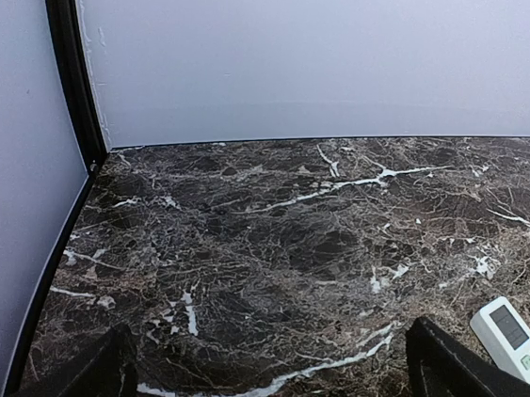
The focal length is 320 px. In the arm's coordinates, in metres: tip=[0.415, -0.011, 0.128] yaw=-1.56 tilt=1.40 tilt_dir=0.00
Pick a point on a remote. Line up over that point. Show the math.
Remote: pixel (508, 340)
Where the gripper would land: below the image
Error right in the image ≈ 0.178 m
Error up in the image ≈ 0.024 m
Image right, in the arm's axes = (cos(yaw), sin(yaw)) = (cos(-1.56), sin(-1.56)) = (0.011, -1.000)
Image up, in the arm's axes = (-sin(yaw), cos(yaw)) = (1.000, 0.011)
Move = error right · image right + error up · image up = 0.178 · (0.011, -1.000) + 0.024 · (1.000, 0.011) = (0.026, -0.178) m
Target = tip + move = (0.415, -0.011) + (0.026, -0.178) = (0.441, -0.189) m
Length of the move = √(0.026² + (-0.178)²) = 0.180 m
Lined up already (within 0.02 m)? 0.180 ≥ 0.02, so no
